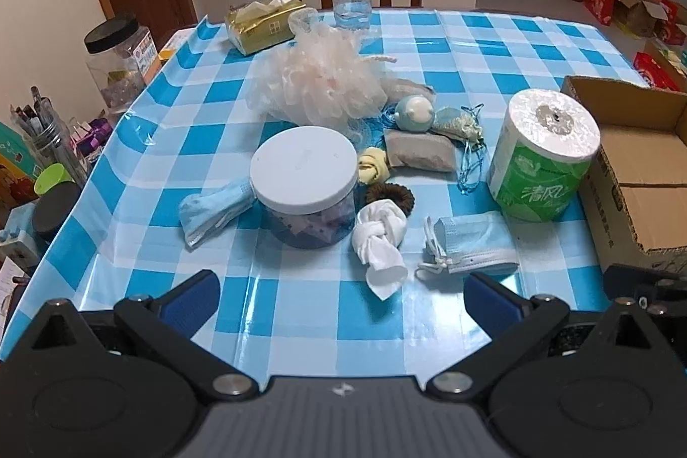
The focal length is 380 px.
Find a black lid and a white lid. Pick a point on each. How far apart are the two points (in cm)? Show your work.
Black lid: pixel (121, 27), depth: about 44.9 cm
White lid: pixel (303, 170), depth: about 32.9 cm
Offset in the image plane: about 36.6 cm
Depth offset = 44.9 - 32.9 = 12.0 cm
Total distance = sqrt(offset in the image plane^2 + depth offset^2) = sqrt(36.6^2 + 12.0^2) = 38.5 cm
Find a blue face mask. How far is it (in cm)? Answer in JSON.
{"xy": [468, 243], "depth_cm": 31.0}
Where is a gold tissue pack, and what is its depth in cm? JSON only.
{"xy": [259, 25], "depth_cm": 59.3}
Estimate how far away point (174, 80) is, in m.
0.580
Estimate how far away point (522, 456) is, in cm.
4.0
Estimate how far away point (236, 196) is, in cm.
36.7
